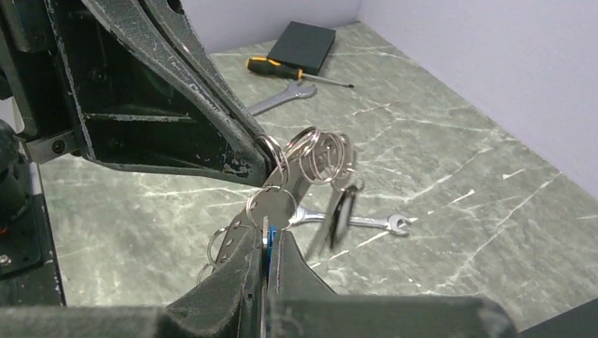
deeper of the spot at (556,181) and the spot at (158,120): the spot at (556,181)
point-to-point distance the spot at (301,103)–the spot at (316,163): 0.559 m
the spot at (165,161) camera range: 0.173 m
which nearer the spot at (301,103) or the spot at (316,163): the spot at (316,163)
